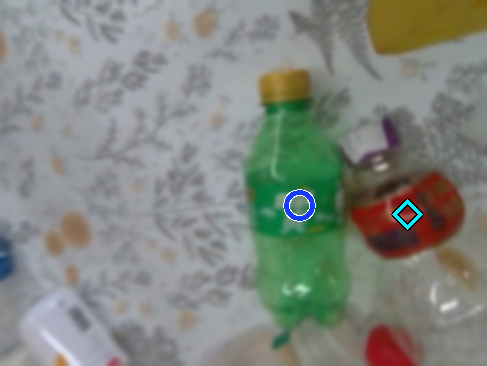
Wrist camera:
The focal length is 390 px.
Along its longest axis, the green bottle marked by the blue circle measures 6 in.
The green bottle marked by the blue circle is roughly 2 in across.
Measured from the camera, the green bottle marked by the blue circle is 9 in away.
